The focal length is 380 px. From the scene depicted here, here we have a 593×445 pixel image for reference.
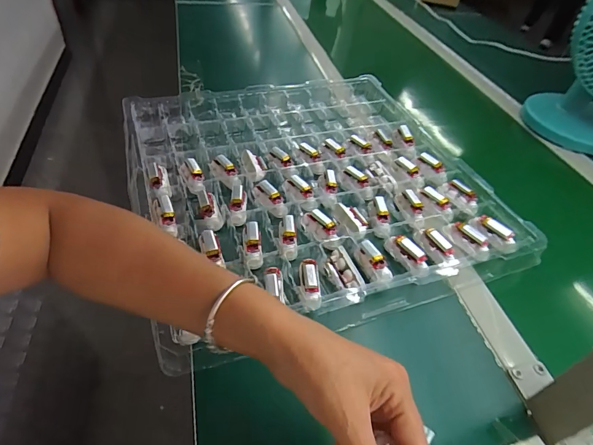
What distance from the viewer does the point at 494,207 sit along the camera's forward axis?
51.8 cm

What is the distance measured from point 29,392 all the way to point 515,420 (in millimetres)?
898

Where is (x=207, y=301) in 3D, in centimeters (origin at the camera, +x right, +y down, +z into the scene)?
(-6.5, 5.7, 26.9)

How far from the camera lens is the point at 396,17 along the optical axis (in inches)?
61.08

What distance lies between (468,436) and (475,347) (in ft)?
0.313

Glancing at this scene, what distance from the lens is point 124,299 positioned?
0.281m

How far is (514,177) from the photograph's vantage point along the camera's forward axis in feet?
2.748

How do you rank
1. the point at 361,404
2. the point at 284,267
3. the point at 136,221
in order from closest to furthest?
the point at 361,404 → the point at 136,221 → the point at 284,267

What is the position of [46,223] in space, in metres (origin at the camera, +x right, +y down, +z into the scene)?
(-0.191, 0.001, 0.282)

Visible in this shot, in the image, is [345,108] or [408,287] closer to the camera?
[408,287]

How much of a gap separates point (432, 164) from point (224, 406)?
1.449ft

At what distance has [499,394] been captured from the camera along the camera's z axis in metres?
0.360

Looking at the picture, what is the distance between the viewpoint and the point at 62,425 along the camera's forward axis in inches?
33.74

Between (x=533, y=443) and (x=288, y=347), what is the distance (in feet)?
0.831

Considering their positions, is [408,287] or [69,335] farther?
[69,335]

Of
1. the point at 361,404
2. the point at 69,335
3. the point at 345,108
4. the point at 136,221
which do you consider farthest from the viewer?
the point at 69,335

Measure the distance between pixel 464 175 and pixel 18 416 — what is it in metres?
0.931

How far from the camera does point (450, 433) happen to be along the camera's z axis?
329mm

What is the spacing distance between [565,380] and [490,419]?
0.073m

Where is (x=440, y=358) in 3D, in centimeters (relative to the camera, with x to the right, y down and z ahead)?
(14.6, 13.8, 38.3)

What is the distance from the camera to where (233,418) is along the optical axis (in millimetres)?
335

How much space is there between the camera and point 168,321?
0.956ft
